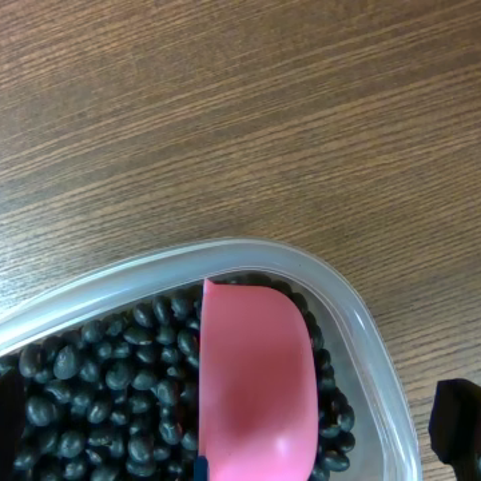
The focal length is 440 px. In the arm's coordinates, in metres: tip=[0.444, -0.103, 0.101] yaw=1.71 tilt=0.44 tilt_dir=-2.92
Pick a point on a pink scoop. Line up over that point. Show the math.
Pink scoop: pixel (258, 422)
Going straight down, the gripper lands at: (239, 355)
Offset right in the picture ≈ 0.005 m
Offset up in the picture ≈ -0.019 m
Picture right, in the arm's axes = (cos(yaw), sin(yaw)) = (cos(1.71), sin(1.71)) = (-0.139, 0.990)
Picture up, in the arm's axes = (-sin(yaw), cos(yaw)) = (-0.990, -0.139)
Move = offset right * picture right + offset up * picture up = 0.005 * (-0.139, 0.990) + (-0.019) * (-0.990, -0.139) = (0.018, 0.008) m
Target = tip + move = (0.444, -0.103) + (0.018, 0.008) = (0.462, -0.095) m
Length of the move = sqrt(0.018^2 + 0.008^2) = 0.01970 m
Lined up to begin with (within 0.02 m)? 0.01970 < 0.02, so yes
